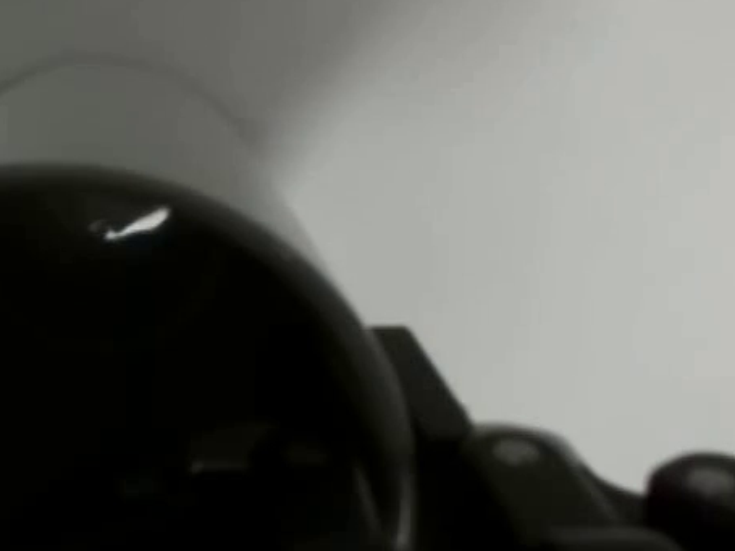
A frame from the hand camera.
Prompt: Give me the depth of the point at (724, 335).
Response: Looks like 0.291 m.

Prompt: Report the depth value at the point at (592, 214).
Response: I'd estimate 0.274 m.

Prompt: Out of the point at (606, 157) and the point at (63, 16), which is closer in?
Response: That would be the point at (63, 16).

Prompt: How far does the point at (236, 128) lie from the point of view of this shot?
Response: Close to 0.249 m.

Prompt: Find the depth of the point at (693, 202).
Response: Maybe 0.279 m.

Prompt: From the viewpoint of this shot, is the point at (115, 222) under 0.57 m away? (Y/N)
Response: Y

